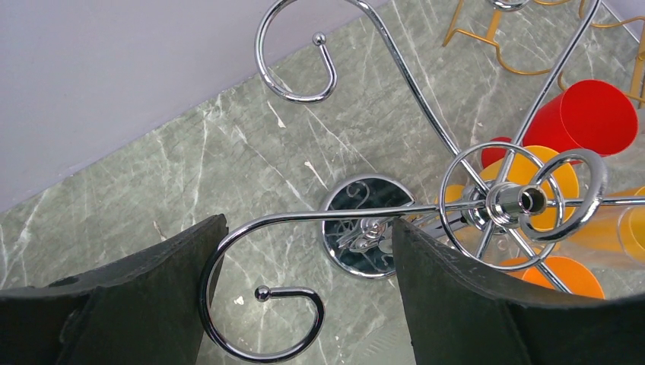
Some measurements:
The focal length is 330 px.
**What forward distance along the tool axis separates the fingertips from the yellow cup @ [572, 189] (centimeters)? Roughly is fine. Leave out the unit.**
12

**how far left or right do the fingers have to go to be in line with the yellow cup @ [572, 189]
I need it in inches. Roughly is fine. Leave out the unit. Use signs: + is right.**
10

